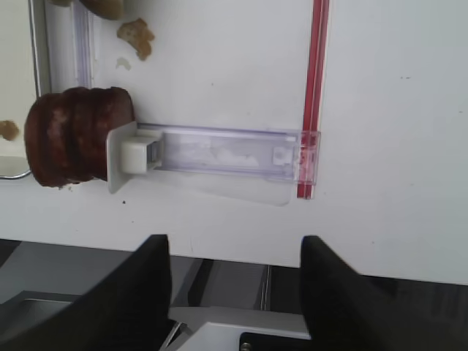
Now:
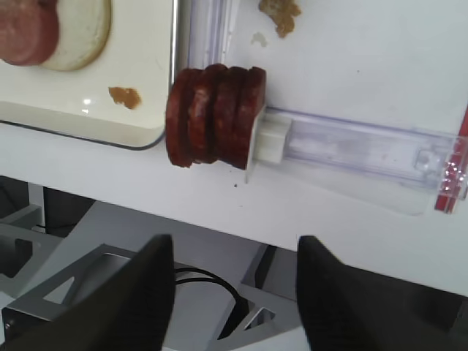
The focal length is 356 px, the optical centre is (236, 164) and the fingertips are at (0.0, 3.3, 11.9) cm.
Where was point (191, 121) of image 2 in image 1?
[50, 141]
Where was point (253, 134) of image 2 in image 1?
[109, 146]
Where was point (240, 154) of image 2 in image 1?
[102, 167]
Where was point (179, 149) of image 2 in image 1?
[43, 169]
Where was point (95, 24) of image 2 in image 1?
out of view
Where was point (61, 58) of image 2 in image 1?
out of view
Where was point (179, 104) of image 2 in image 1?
[37, 126]
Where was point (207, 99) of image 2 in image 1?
[65, 119]
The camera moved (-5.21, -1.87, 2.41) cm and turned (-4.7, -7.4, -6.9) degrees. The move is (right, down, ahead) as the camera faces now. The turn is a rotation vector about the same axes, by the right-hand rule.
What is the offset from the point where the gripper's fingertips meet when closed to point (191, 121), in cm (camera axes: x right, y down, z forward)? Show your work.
Same point in image 1: (50, 141)
Lens distortion: small
With the camera's turn undone = (50, 141) rotated by (4.7, 7.4, 6.9) degrees = (109, 95)
Parallax in x = 109 - 191 = -82 px
Pixels from centre = 109 - 236 = -127 px
Depth = (focal length · move right - pixels from centre · move ahead) / parallax = (356 · (-5.21) - (-127) · 2.41) / (-82) = (-1854.76 - (-306.07)) / (-82) = -1548.69 / (-82) = 18.9 cm
Right of the camera = (x - centre x) · depth / focal length = (191 - 236) · 18.9 / 356 = -2.4 cm
Down from the camera = (y - centre y) · depth / focal length = (121 - 164) · 18.9 / 356 = -2.3 cm
From the fingertips = (right, down, depth) - fingertips = (-2.4, -2.3, 18.9) - (0.0, 3.3, 11.9) = (-2.4, -5.6, 7.0) cm
Between the fingers? no
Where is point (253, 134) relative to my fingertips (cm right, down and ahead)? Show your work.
Same point in image 1: (109, 146)
Lens distortion: small
With the camera's turn undone = (109, 146) rotated by (4.7, 7.4, 6.9) degrees = (163, 106)
Parallax in x = 163 - 253 = -90 px
Pixels from centre = 163 - 236 = -73 px
Depth = (focal length · move right - pixels from centre · move ahead) / parallax = (356 · (-5.21) - (-73) · 2.41) / (-90) = (-1854.76 - (-175.93)) / (-90) = -1678.83 / (-90) = 18.7 cm
Right of the camera = (x - centre x) · depth / focal length = (253 - 236) · 18.7 / 356 = 0.9 cm
Down from the camera = (y - centre y) · depth / focal length = (134 - 164) · 18.7 / 356 = -1.6 cm
From the fingertips = (right, down, depth) - fingertips = (0.9, -1.6, 18.7) - (0.0, 3.3, 11.9) = (0.9, -4.9, 6.8) cm
Between the fingers? no
